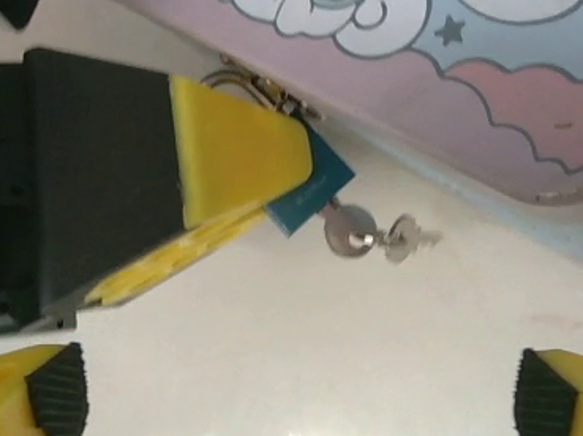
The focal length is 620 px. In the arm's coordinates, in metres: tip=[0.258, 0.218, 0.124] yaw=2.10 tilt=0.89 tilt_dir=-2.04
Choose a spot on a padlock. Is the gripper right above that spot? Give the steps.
Padlock: pixel (316, 190)
Going straight down, the gripper lands at: (510, 344)
Offset right in the image ≈ -0.029 m
Offset up in the image ≈ 0.039 m
Image right, in the arm's axes = (cos(yaw), sin(yaw)) = (cos(2.10), sin(2.10)) = (-0.505, 0.863)
Image up, in the arm's axes = (-sin(yaw), cos(yaw)) = (-0.863, -0.505)
Move = offset right × image right + offset up × image up = -0.029 × (-0.505, 0.863) + 0.039 × (-0.863, -0.505) = (-0.019, -0.045) m
Goal = tip + move = (0.258, 0.218) + (-0.019, -0.045) = (0.239, 0.173) m
Length of the move = √((-0.019)² + (-0.045)²) = 0.049 m
Lined up (within 0.02 m)? 0.049 ≥ 0.02, so no
